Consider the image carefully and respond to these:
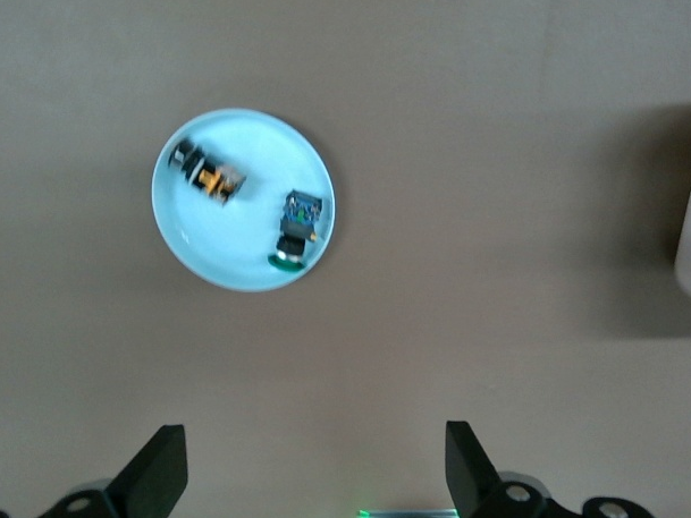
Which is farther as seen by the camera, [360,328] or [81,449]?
[81,449]

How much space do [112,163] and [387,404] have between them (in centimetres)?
41.3

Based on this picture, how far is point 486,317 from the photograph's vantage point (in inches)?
19.51

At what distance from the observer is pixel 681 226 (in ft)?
1.473

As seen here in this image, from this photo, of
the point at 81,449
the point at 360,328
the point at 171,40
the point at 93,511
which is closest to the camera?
the point at 93,511

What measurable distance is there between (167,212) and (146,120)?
92 millimetres

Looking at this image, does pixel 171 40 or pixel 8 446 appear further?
pixel 8 446

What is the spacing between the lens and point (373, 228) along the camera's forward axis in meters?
0.463

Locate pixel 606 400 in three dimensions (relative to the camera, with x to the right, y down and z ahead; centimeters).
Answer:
(31.9, 17.3, 52.9)

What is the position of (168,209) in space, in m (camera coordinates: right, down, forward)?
(-0.184, -0.052, 0.457)

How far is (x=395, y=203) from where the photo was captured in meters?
0.453

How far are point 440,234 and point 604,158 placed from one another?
0.173 m

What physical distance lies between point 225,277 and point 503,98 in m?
0.334

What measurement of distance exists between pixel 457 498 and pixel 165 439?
3.61 inches

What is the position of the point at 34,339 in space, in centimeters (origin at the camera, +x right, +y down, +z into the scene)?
(-37.8, 9.8, 52.9)

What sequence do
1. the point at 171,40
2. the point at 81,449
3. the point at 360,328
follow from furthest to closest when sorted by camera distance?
the point at 81,449 > the point at 360,328 > the point at 171,40

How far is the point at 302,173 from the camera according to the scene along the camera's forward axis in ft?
1.456

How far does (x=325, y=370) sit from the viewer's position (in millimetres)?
529

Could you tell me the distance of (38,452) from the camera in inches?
23.42

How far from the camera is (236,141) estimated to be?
433 millimetres

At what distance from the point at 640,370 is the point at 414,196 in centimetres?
34.5

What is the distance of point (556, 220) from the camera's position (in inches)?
17.80

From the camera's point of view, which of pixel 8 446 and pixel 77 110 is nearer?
pixel 77 110
